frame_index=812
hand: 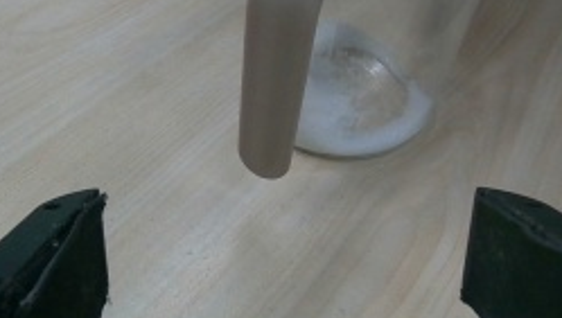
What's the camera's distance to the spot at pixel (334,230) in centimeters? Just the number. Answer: 17.3
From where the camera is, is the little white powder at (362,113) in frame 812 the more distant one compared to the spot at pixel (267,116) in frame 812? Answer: yes
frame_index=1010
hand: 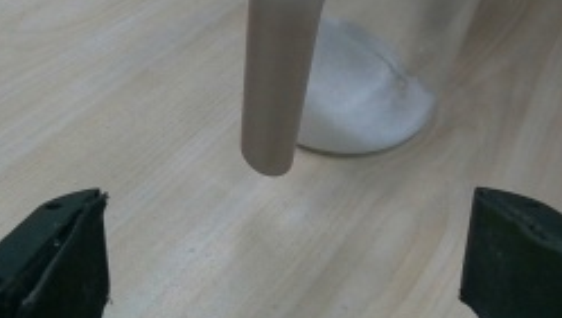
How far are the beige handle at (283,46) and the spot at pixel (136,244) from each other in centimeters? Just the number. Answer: 8.5
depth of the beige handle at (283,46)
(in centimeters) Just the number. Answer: 12.4
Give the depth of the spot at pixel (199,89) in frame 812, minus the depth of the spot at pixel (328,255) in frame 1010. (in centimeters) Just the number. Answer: 5.1
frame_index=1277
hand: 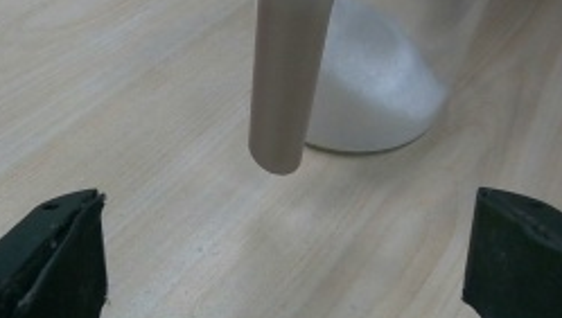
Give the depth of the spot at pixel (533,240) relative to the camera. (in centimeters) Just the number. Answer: 8.1
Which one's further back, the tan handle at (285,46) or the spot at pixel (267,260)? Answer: spot at pixel (267,260)
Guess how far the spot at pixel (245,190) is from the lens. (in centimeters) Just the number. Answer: 18.0
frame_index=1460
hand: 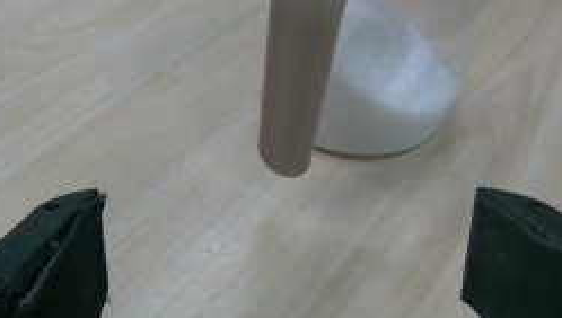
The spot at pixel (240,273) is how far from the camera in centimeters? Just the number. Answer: 15.9
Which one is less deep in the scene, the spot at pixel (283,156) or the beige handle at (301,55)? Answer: beige handle at (301,55)
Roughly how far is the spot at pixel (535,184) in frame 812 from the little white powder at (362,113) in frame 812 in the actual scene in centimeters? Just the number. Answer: 7.5
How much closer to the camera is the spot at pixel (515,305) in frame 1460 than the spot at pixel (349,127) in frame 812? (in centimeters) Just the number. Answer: 9.7
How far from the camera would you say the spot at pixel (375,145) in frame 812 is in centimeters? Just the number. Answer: 19.2
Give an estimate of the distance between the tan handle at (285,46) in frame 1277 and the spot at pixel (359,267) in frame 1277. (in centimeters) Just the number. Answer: 7.9
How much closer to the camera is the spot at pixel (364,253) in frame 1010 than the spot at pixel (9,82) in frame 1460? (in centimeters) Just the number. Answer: 4.4
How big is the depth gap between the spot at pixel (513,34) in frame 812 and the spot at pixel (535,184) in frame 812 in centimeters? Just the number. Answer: 6.5
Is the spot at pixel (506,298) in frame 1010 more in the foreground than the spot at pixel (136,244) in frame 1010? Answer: yes
